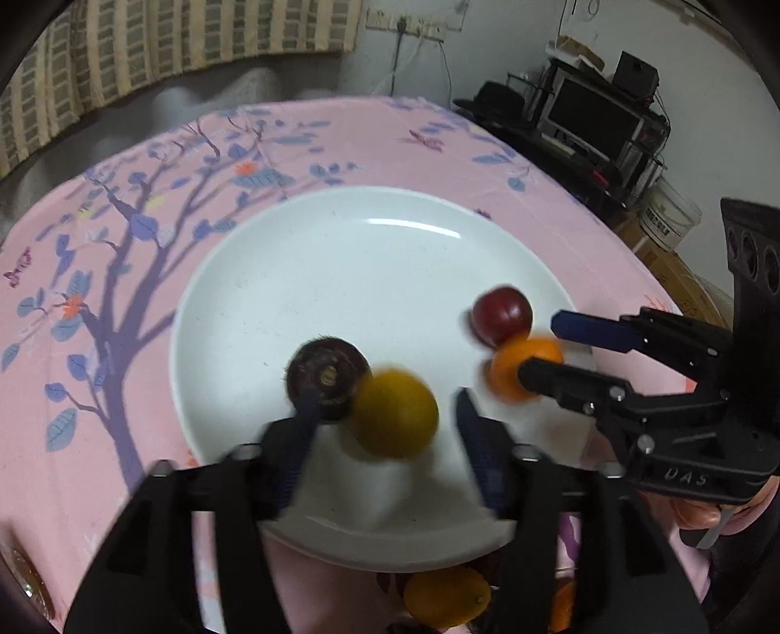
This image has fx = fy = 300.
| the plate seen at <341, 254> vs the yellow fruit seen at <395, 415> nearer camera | yellow fruit |
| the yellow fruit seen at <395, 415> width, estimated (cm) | 3.8 |
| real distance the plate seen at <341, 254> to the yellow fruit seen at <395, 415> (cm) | 13.5 |
